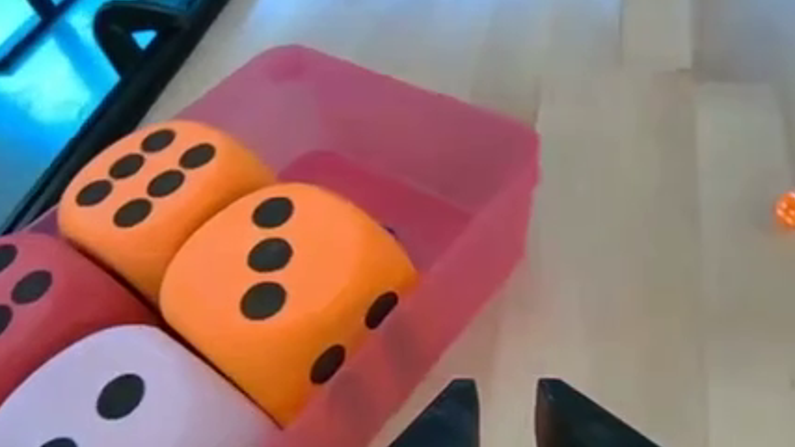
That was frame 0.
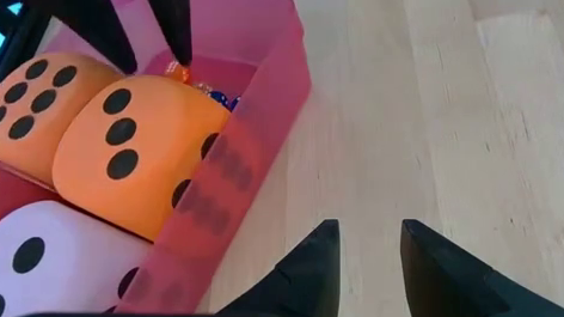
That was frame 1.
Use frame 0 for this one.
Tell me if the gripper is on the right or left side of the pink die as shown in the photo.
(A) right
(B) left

A

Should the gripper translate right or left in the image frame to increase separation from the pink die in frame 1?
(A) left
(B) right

B

